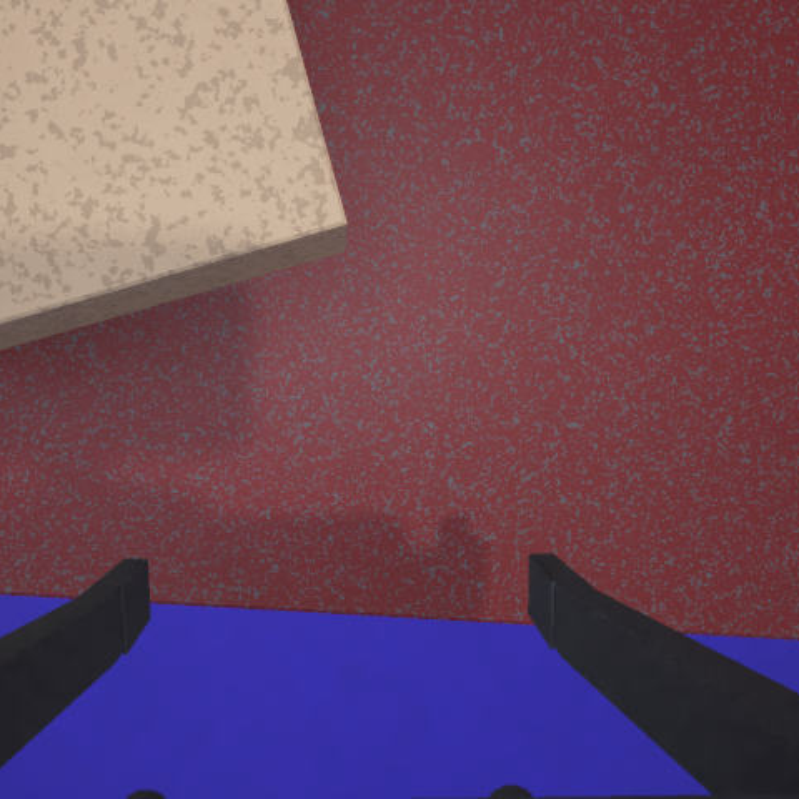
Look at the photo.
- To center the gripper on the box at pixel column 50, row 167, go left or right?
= left
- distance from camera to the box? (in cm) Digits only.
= 14.0
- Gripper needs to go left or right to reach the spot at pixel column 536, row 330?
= right
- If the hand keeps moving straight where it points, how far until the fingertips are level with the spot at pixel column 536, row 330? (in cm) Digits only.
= 5.7
